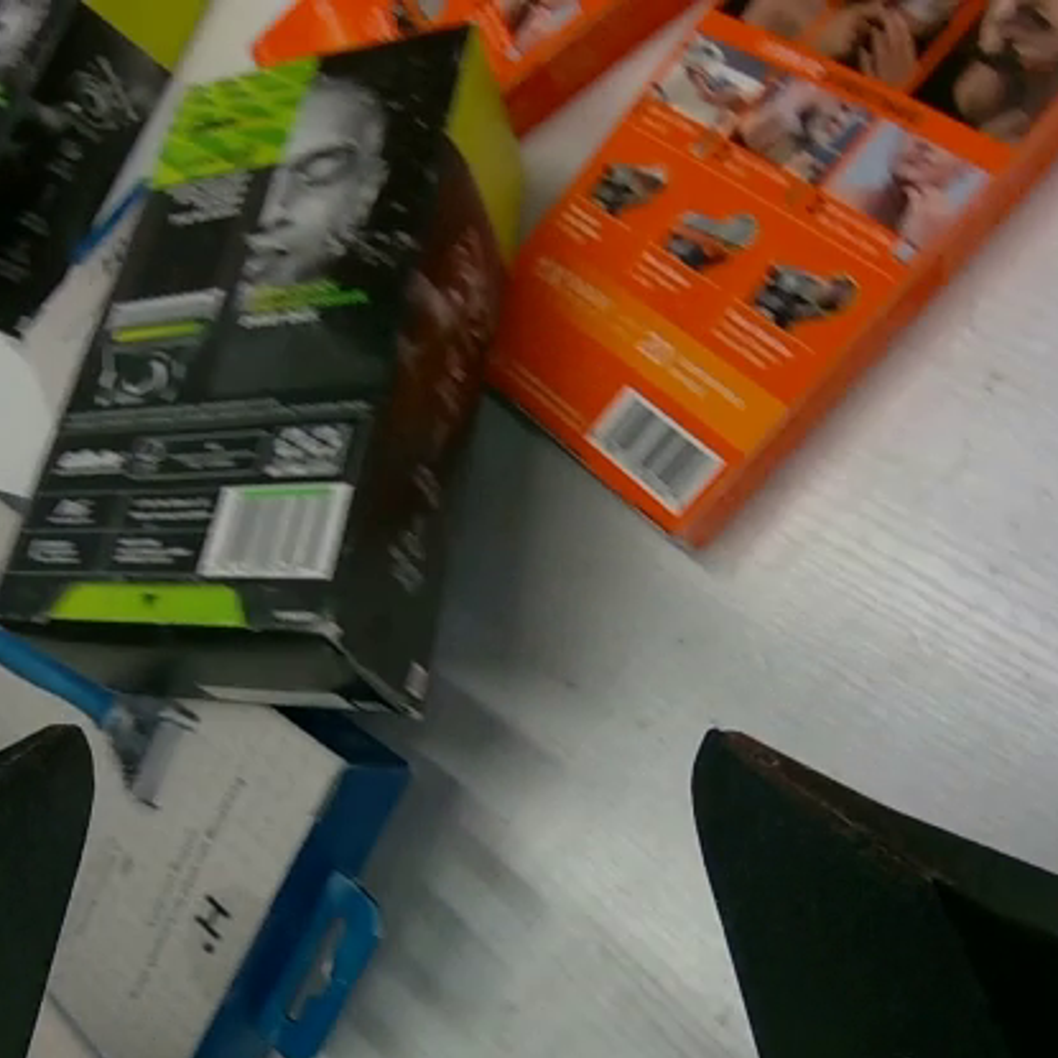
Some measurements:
Measured across, the black box at pixel [230, 536] comes to 104 mm.
From the viewpoint of this photo, the orange pack at pixel [819, 154] is 249 mm away.
Along its longest axis, the black box at pixel [230, 536] measures 182 mm.
